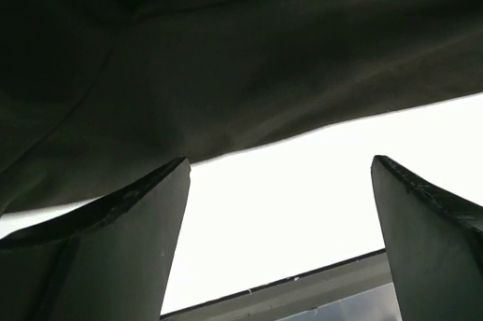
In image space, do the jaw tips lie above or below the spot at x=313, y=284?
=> above
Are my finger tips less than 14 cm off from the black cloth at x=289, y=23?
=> yes
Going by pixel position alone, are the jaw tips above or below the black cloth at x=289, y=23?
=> below
